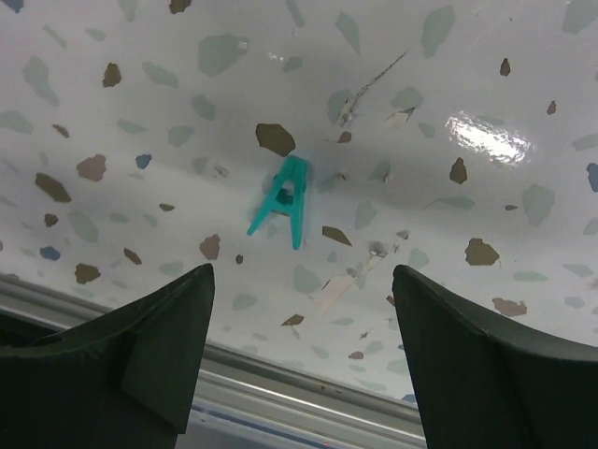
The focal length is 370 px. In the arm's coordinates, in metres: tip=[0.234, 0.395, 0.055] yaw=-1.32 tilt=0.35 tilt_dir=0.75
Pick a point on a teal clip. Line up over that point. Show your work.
Teal clip: pixel (281, 201)
Where the gripper would land: (319, 217)
Gap right in the picture ≈ -0.016 m
Gap up in the picture ≈ 0.012 m
Picture right, in the arm's axes = (cos(yaw), sin(yaw)) = (cos(-1.32), sin(-1.32)) = (0.248, -0.969)
Picture up, in the arm's axes = (-sin(yaw), cos(yaw)) = (0.969, 0.248)
Move = gap right × picture right + gap up × picture up = -0.016 × (0.248, -0.969) + 0.012 × (0.969, 0.248) = (0.008, 0.018) m
Target = tip + move = (0.234, 0.395) + (0.008, 0.018) = (0.242, 0.413) m
Distance to move = √(0.008² + 0.018²) = 0.01970 m
Lined up to begin with (within 0.02 m)? 0.01970 < 0.02, so yes
